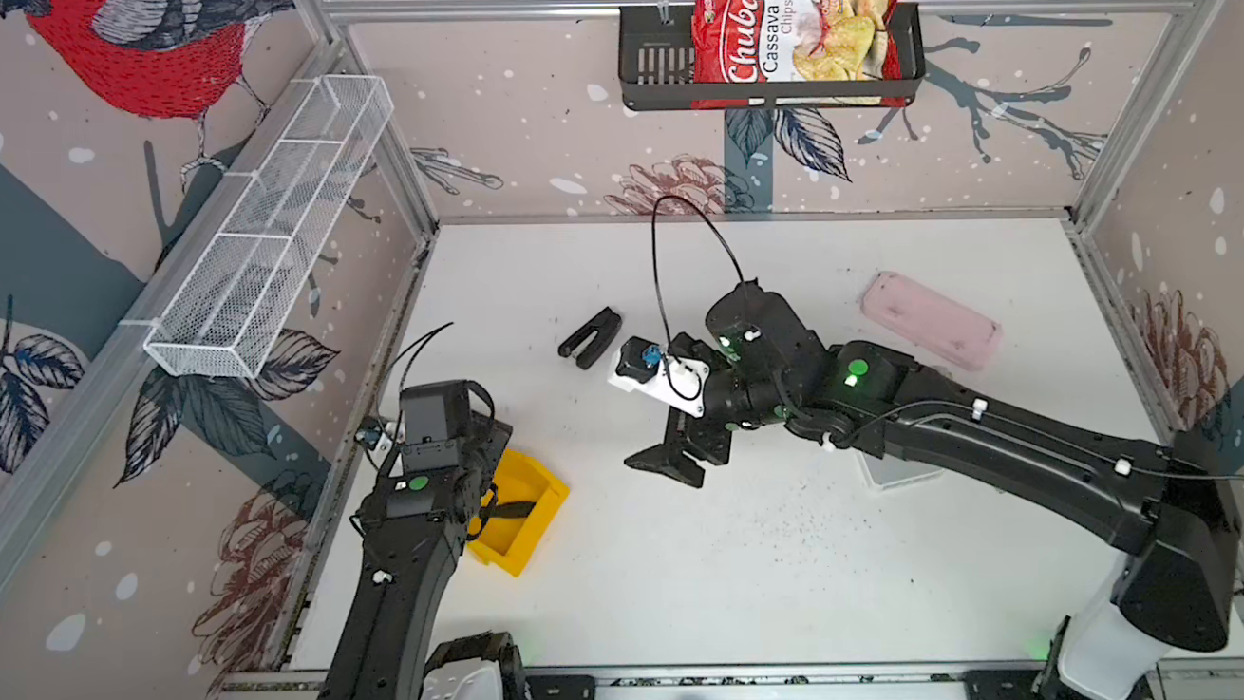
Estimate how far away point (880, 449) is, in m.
0.531
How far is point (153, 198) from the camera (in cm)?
69.9
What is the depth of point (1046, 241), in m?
1.225
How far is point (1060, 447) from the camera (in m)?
0.475
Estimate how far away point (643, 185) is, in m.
1.227
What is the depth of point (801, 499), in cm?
90.5
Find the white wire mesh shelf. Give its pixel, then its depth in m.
(216, 316), 0.710 m
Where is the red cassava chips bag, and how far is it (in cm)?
(752, 24), 89.1 cm
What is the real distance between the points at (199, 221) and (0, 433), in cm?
26.0
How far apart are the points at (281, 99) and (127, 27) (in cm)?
20.8
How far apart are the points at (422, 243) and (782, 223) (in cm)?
66.5
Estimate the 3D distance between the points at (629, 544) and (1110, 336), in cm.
79.2
